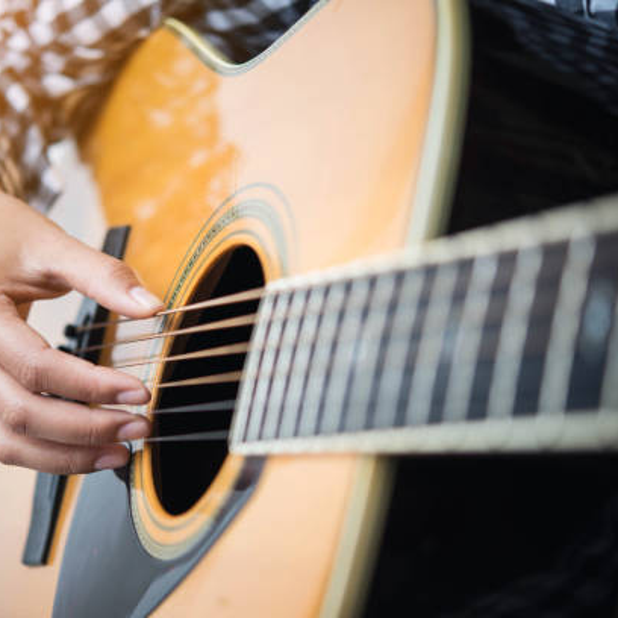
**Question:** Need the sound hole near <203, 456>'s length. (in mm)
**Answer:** 106

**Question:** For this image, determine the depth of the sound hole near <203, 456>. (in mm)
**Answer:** 322

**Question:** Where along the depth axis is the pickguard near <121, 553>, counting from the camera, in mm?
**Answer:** 298

